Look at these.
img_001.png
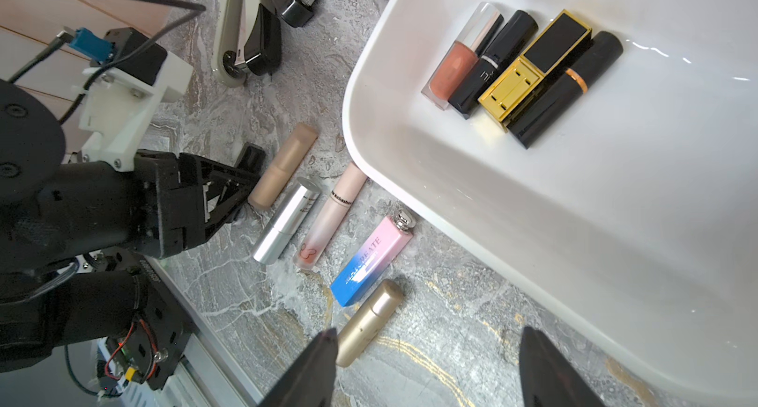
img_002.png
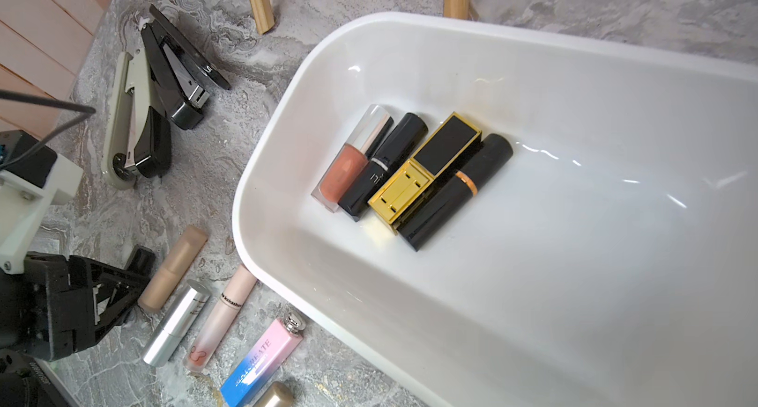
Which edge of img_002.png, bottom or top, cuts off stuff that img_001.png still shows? bottom
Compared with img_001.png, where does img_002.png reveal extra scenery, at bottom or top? top
